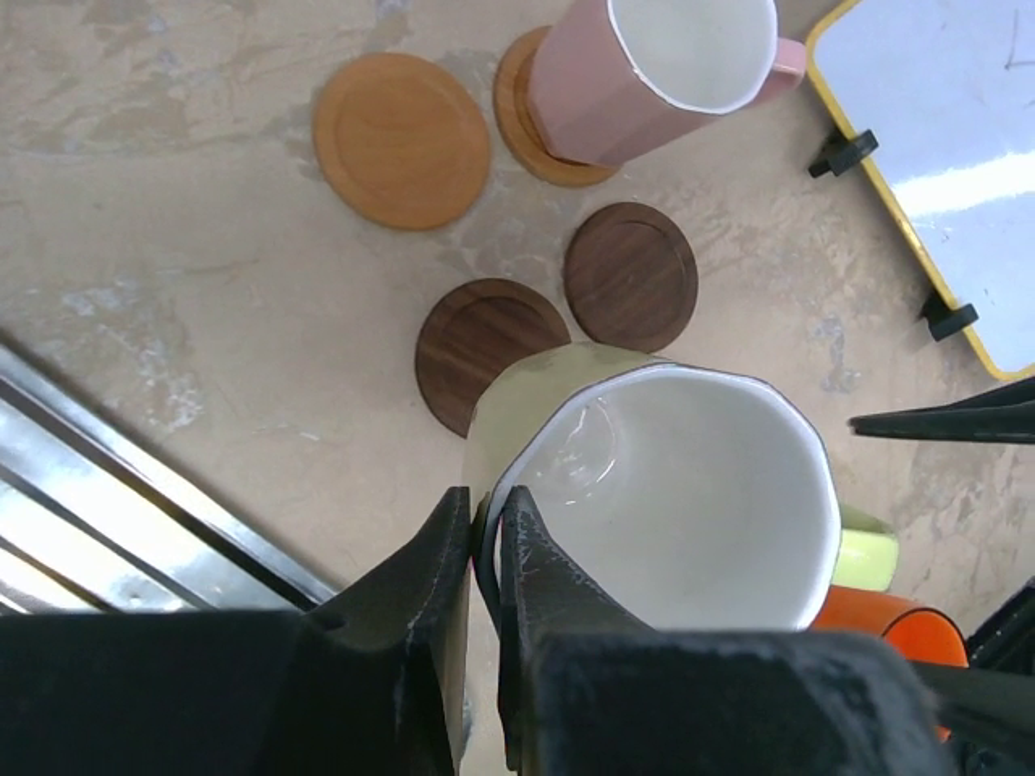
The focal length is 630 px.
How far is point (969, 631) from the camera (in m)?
0.496
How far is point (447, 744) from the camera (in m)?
0.075
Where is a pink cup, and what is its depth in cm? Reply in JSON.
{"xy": [631, 73], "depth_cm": 24.4}
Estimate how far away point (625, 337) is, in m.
0.371
